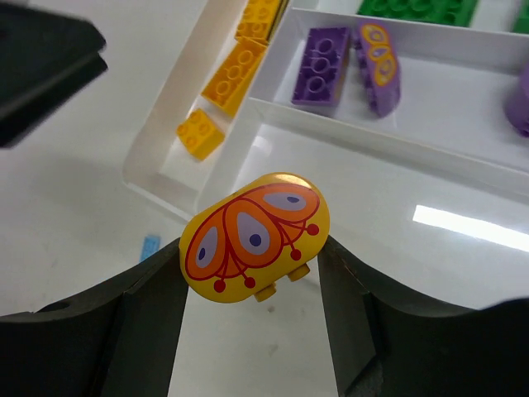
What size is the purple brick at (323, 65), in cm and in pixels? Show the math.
Real size: about 6.1 cm
Endpoints: (314, 104), (333, 28)
Size in pixels = sqrt((333 - 314)^2 + (104 - 28)^2) = 78 px
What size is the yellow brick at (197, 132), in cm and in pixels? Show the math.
Real size: about 3.6 cm
Endpoints: (185, 120), (213, 149)
Size in pixels = sqrt((213 - 185)^2 + (149 - 120)^2) = 40 px
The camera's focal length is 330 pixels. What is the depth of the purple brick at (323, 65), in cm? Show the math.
Distance from the camera = focal length * real size / size in pixels = 330 * 6.1 / 78 = 25.8 cm
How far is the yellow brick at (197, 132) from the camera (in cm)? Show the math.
Distance from the camera = focal length * real size / size in pixels = 330 * 3.6 / 40 = 29.7 cm
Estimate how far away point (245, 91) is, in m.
0.28
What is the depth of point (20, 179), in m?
0.41
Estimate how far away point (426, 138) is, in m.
0.22
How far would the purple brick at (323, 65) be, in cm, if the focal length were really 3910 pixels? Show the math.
Distance from the camera = focal length * real size / size in pixels = 3910 * 6.1 / 78 = 305.8 cm
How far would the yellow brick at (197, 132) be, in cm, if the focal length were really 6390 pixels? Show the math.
Distance from the camera = focal length * real size / size in pixels = 6390 * 3.6 / 40 = 575.1 cm
